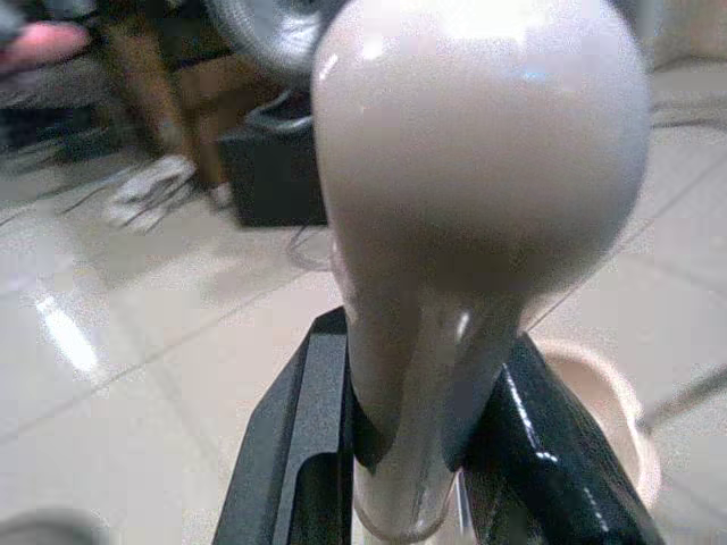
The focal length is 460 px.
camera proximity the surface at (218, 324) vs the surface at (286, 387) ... The surface at (286, 387).
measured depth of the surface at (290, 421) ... 6.1 cm.
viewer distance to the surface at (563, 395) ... 6.3 cm.
